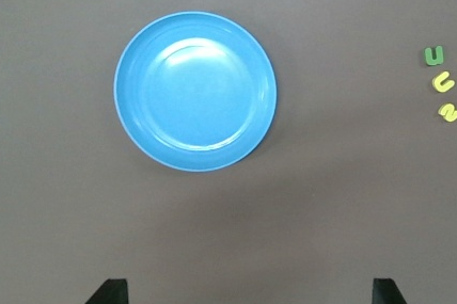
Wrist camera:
The blue plate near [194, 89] within 0.16 metres of the fingers' ends? Answer yes or no.
no
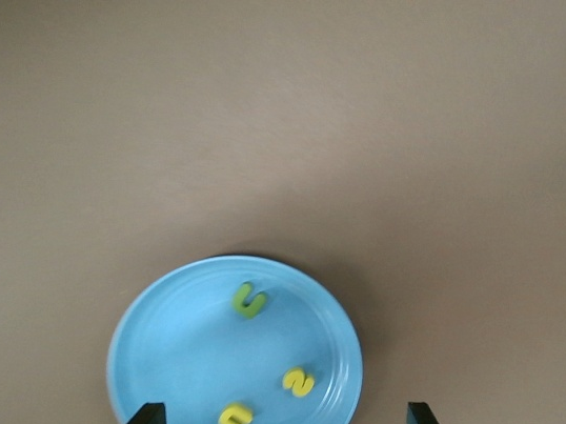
The blue plate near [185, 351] within 0.5 metres of the fingers' ends? Answer yes or no.
yes
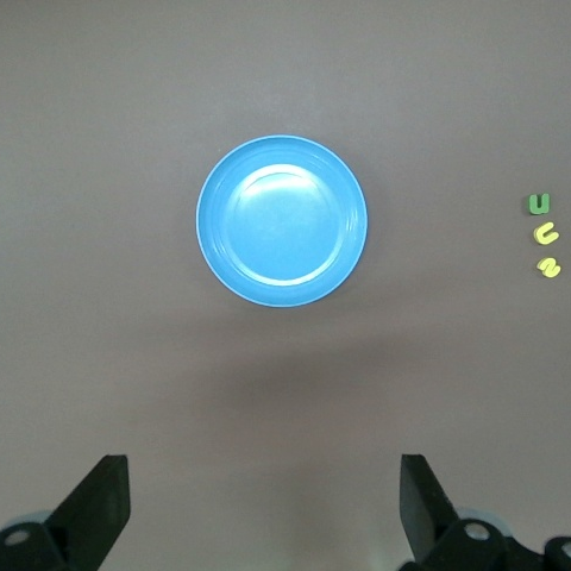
The blue plate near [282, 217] within 0.9 metres of the fingers' ends? Answer yes or no.
yes
